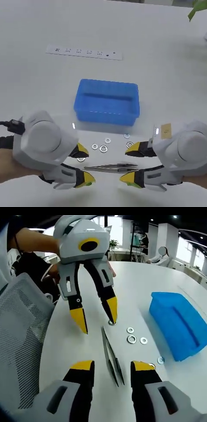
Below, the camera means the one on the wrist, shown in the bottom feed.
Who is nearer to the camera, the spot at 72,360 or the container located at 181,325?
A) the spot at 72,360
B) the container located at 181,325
A) the spot at 72,360
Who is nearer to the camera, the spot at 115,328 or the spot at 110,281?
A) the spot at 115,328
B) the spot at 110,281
B) the spot at 110,281
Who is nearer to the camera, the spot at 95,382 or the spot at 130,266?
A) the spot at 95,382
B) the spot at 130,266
A) the spot at 95,382
